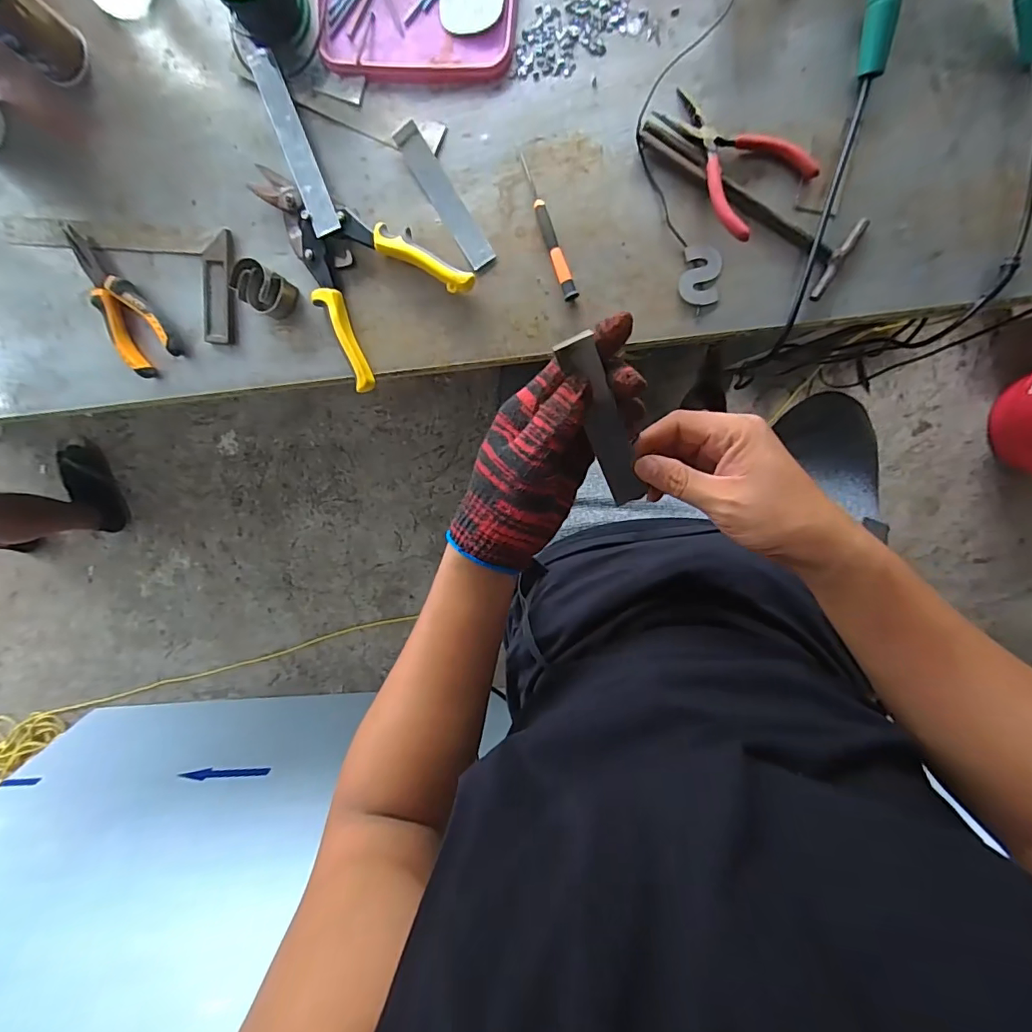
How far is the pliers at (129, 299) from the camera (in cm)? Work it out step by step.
Edges: (64, 224), (179, 357)
Actual size across the line of sight ≈ 18.3 cm
Apparent size = √((179 − 64)² + (357 − 224)²) = 176 px
Focal length ≈ 500 px
Depth = focal length × actual size ÷ apparent size = 500 × 18.3 ÷ 176 = 52.0 cm
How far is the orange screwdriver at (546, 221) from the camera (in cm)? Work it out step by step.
Edges: (520, 157), (574, 302)
Actual size across the line of sight ≈ 14.9 cm
Apparent size = √((574 − 520)² + (302 − 157)²) = 155 px
Depth = focal length × actual size ÷ apparent size = 500 × 14.9 ÷ 155 = 48.1 cm
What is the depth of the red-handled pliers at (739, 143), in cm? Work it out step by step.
Edges: (654, 115), (819, 173)
Actual size across the line of sight ≈ 15.8 cm
Apparent size = √((819 − 654)² + (173 − 115)²) = 175 px
Depth = focal length × actual size ÷ apparent size = 500 × 15.8 ÷ 175 = 45.1 cm
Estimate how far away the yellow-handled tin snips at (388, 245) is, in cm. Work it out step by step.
Edges: (257, 166), (368, 392)
Actual size across the line of sight ≈ 24.8 cm
Apparent size = √((368 − 257)² + (392 − 166)²) = 252 px
Depth = focal length × actual size ÷ apparent size = 500 × 24.8 ÷ 252 = 49.2 cm
